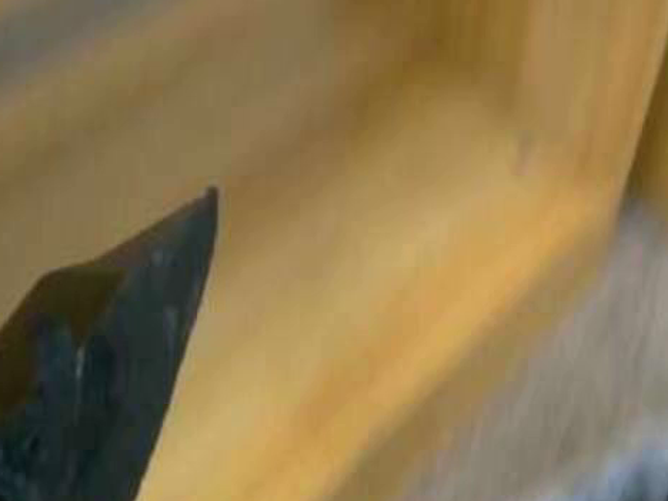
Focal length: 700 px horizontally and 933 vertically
The spot at [344, 293] — depth? I need it in mm. -> 546 mm
Which one is farther, camera-wise: the spot at [585, 9] or the spot at [557, 430]? -> the spot at [557, 430]
which of the spot at [487, 350] and the spot at [411, 29] does the camera see from farther away -> the spot at [411, 29]
What's the depth of the spot at [53, 244] in this frame? I need it in mm. -> 545 mm
Let me know the depth of the spot at [621, 183]. I need it in mm. -> 547 mm
Distance of the spot at [557, 430] relative to the spot at [585, 9]? I need it in mm. -> 265 mm
Between the spot at [621, 183] and the spot at [411, 29], how far is it? I need it in mm. -> 248 mm
